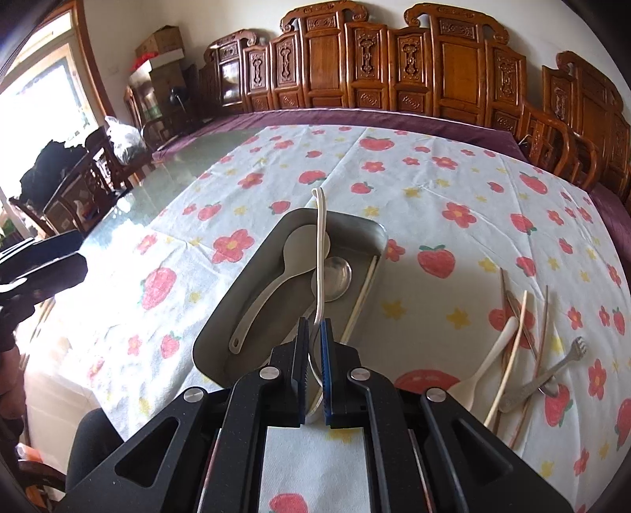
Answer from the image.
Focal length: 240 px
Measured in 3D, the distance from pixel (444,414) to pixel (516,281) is 0.277m.
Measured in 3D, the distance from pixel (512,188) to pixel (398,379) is 0.425m.
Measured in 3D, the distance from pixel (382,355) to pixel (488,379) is 0.115m.
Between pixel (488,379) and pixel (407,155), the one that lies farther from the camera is pixel (407,155).
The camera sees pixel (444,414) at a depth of 0.056m.
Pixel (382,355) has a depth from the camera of 0.212m.
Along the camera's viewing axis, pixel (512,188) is 0.338m out.
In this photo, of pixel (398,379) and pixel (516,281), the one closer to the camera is pixel (398,379).
